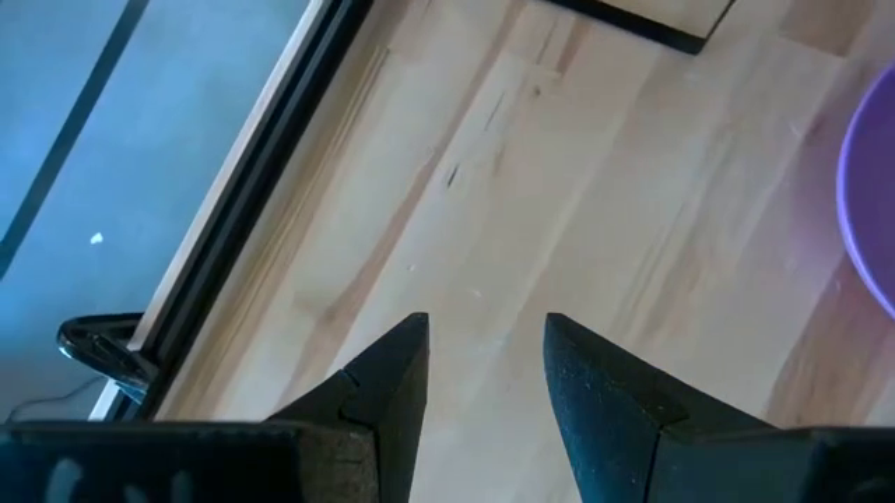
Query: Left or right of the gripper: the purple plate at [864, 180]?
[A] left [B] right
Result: B
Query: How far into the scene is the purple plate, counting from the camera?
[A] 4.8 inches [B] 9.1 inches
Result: B
